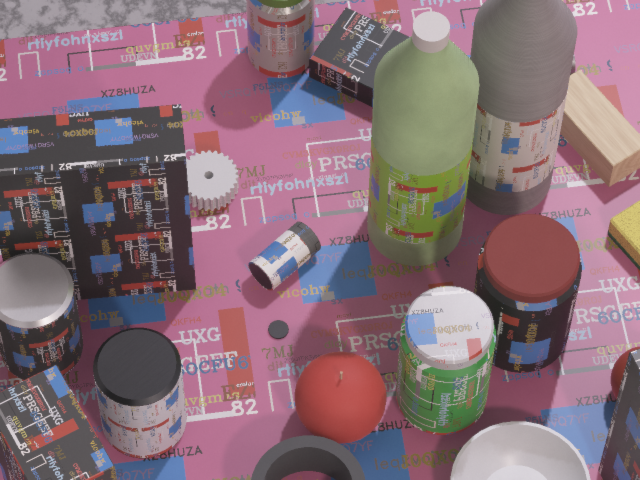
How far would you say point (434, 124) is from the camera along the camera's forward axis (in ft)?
6.243

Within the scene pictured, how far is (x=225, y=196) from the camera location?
211.8 cm

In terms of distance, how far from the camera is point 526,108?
6.494ft

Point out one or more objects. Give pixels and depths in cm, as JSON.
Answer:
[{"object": "coin", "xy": [278, 329], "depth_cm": 206.6}, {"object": "block", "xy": [599, 131], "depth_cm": 213.4}]

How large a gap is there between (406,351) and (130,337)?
9.15 inches

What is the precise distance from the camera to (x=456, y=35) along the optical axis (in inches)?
87.98

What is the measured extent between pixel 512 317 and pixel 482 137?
0.177 m

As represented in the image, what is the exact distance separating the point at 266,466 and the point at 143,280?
0.737 ft

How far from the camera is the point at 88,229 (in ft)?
6.491

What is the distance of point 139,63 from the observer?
2215 millimetres

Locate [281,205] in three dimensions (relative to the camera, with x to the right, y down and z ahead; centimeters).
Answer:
(-3.6, -3.2, 213.5)

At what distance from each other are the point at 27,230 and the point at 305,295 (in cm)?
27.1

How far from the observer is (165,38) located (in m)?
2.230

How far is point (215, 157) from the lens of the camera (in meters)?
2.138

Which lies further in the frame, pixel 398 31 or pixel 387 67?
pixel 398 31

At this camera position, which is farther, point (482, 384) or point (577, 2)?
point (577, 2)

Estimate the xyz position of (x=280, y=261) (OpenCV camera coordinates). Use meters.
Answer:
(-0.035, 0.019, 2.068)
